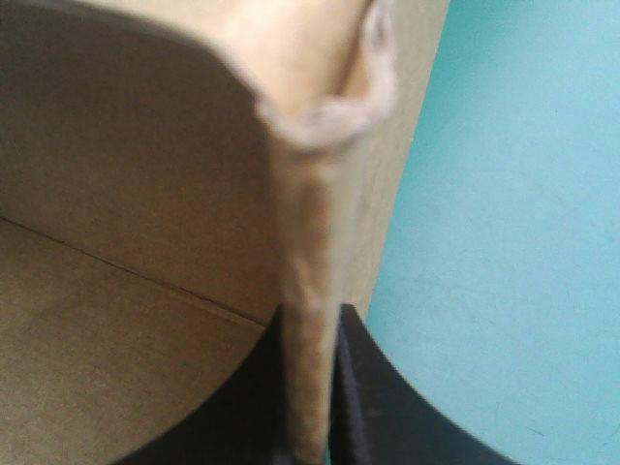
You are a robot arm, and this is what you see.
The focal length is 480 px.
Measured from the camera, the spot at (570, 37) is 0.31 m away.
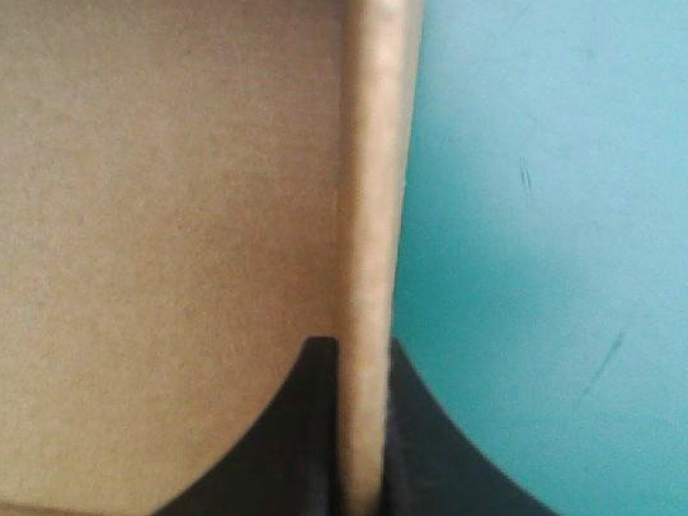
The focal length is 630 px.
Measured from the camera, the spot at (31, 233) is 0.19 m away.
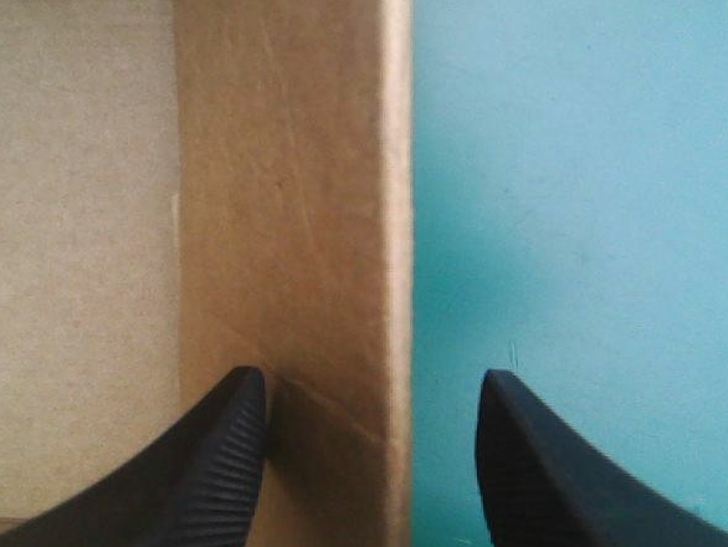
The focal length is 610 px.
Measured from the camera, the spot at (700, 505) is 0.20 m away.
